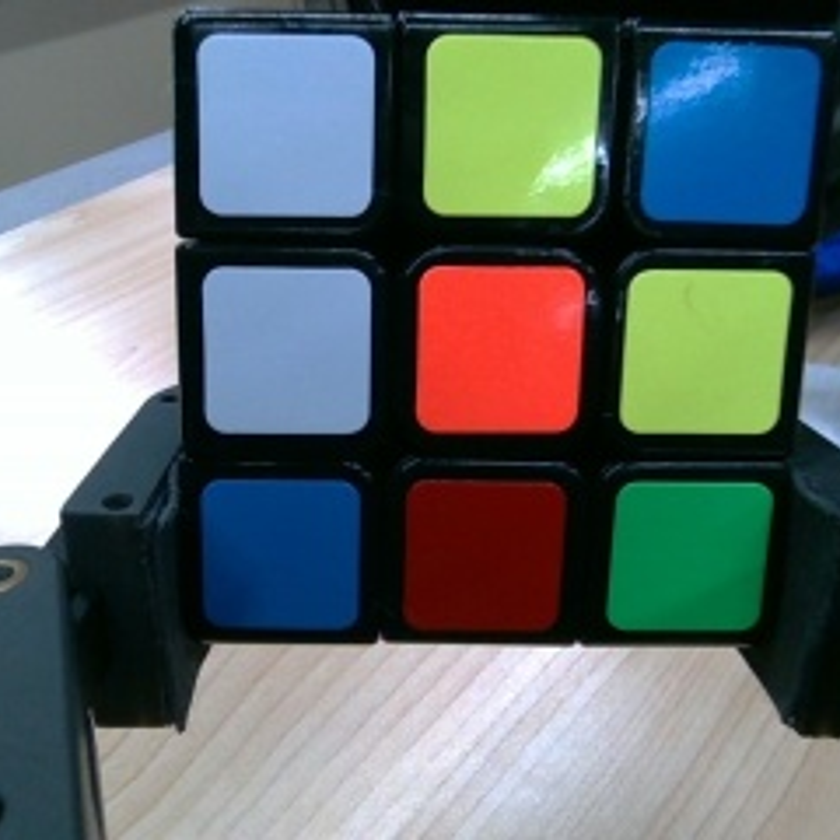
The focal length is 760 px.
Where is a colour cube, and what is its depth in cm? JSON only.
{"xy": [502, 194], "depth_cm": 7.3}
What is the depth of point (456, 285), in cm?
7.4
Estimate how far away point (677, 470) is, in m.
0.077
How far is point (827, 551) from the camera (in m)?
0.072
